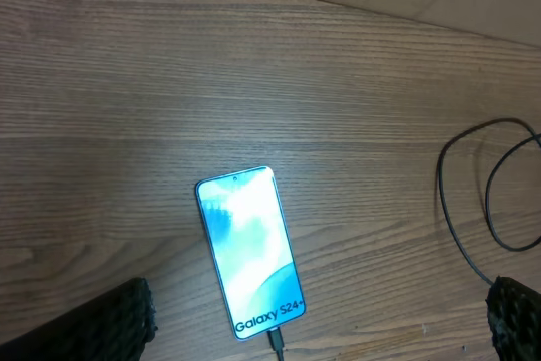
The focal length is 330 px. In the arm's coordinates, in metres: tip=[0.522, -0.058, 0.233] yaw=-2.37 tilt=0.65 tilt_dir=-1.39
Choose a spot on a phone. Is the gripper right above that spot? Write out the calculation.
Phone: pixel (241, 211)
Going straight down, the gripper lands at: (212, 232)
Gap right in the picture: about 0.027 m
Gap up in the picture: about 0.020 m
Picture right, in the arm's axes = (cos(yaw), sin(yaw)) = (cos(-2.37), sin(-2.37)) = (-0.717, -0.697)
Picture up, in the arm's axes = (-sin(yaw), cos(yaw)) = (0.697, -0.717)
Move = gap right * picture right + gap up * picture up = 0.027 * (-0.717, -0.697) + 0.020 * (0.697, -0.717) = (-0.005, -0.033) m
Target = tip + move = (0.522, -0.058) + (-0.005, -0.033) = (0.517, -0.091) m
Length of the move = sqrt((-0.005)^2 + (-0.033)^2) = 0.033 m
Lined up (within 0.02 m)? 0.033 >= 0.02, so no
